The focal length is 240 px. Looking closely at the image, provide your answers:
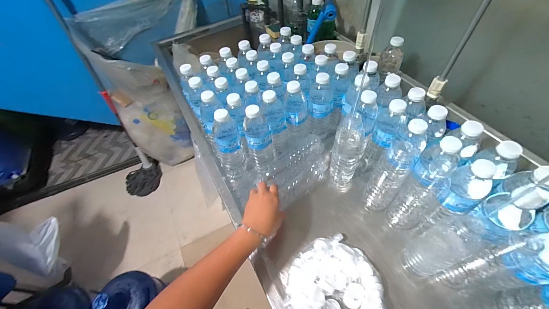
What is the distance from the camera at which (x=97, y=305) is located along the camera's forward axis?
0.842 meters

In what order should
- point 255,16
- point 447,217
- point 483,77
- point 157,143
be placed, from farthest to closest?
point 157,143, point 255,16, point 483,77, point 447,217

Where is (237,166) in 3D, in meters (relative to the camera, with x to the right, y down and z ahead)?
(-0.101, 0.035, 0.662)

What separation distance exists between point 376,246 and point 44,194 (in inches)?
91.05

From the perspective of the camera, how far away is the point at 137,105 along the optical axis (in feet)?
4.431

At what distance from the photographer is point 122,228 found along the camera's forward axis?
63.75 inches

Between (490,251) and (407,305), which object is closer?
(490,251)

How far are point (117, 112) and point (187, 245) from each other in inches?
34.89

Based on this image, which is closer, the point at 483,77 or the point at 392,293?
the point at 392,293

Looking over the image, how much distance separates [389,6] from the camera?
73.8 centimetres

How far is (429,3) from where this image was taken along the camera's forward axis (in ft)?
2.222

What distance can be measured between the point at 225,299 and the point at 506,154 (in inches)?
50.28

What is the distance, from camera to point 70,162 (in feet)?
6.657

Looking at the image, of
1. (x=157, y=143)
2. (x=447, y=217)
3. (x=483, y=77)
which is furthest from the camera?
(x=157, y=143)

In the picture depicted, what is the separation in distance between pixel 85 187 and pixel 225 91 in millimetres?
1701

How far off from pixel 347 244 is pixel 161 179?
159.8 cm

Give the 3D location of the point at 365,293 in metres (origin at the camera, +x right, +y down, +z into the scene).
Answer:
(0.172, 0.263, 0.451)

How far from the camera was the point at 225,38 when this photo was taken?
4.282ft

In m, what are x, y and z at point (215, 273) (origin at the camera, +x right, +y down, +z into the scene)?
(-0.095, 0.191, 0.383)

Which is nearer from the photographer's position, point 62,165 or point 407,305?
point 407,305

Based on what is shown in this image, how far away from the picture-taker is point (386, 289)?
0.466m

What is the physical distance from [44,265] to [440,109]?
4.975 ft

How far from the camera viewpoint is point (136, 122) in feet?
4.781
